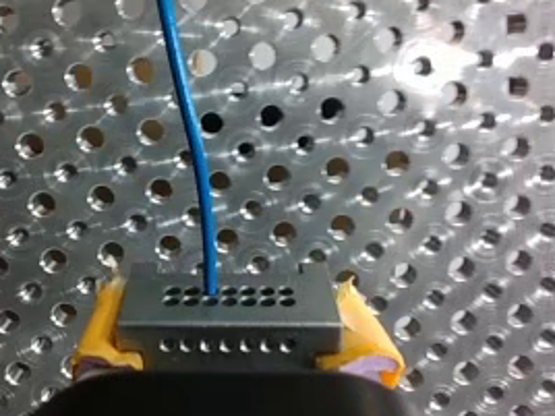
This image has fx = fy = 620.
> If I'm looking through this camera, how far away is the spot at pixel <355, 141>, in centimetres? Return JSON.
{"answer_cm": 21.1}
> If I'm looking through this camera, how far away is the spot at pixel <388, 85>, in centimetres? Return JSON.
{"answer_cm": 20.8}
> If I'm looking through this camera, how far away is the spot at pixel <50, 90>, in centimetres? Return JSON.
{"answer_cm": 19.6}
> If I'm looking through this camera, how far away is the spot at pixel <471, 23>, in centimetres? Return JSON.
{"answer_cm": 20.7}
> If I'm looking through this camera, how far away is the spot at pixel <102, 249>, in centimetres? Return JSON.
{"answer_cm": 21.0}
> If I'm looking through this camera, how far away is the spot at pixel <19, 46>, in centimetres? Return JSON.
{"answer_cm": 19.2}
